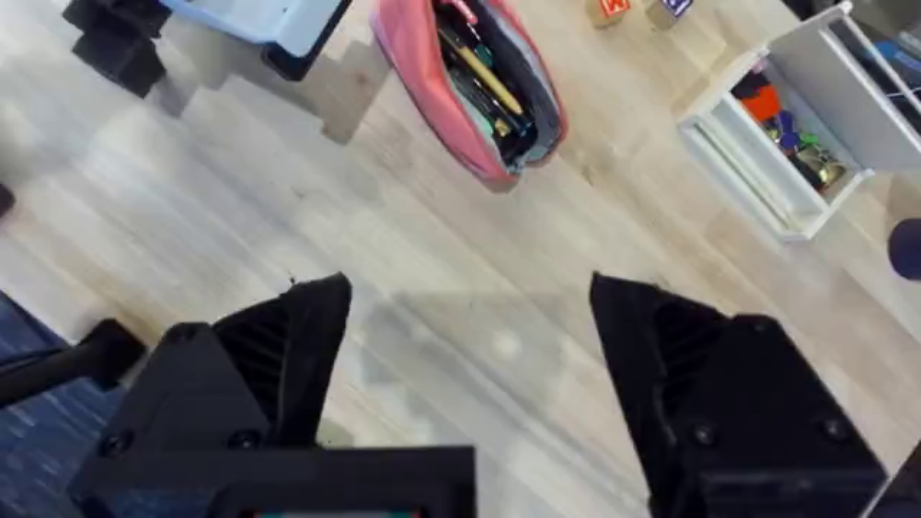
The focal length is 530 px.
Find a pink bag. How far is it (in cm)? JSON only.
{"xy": [520, 59], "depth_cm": 46.8}
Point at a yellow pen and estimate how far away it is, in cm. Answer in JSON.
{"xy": [458, 48], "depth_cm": 50.4}
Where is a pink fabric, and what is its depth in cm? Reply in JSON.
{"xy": [458, 134], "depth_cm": 49.8}
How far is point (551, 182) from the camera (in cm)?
55.6
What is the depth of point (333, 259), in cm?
51.9
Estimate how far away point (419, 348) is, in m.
0.531
